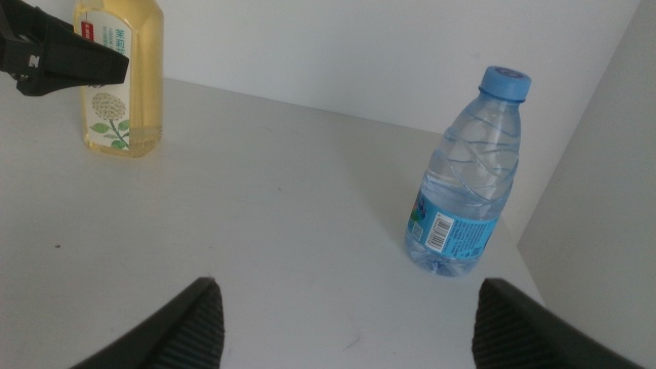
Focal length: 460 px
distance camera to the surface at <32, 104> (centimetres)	49
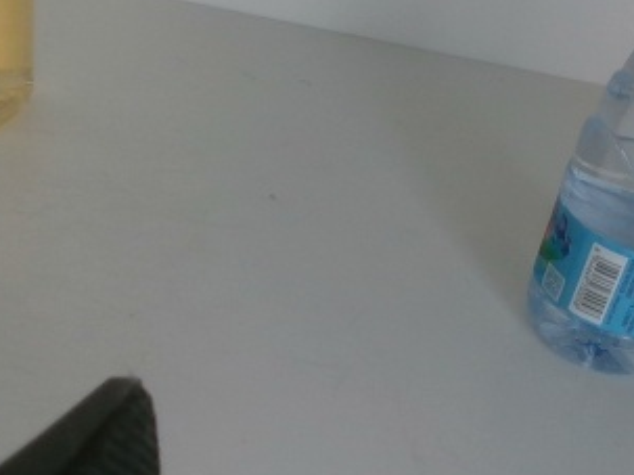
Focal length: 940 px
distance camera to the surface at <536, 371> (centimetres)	39
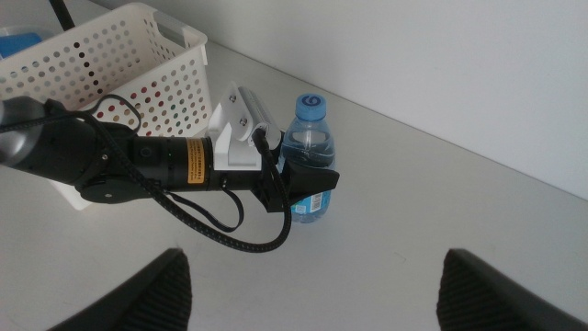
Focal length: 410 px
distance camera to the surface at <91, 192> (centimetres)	37
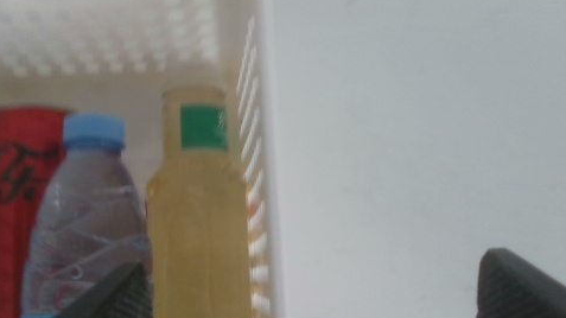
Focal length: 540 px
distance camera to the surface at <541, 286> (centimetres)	10
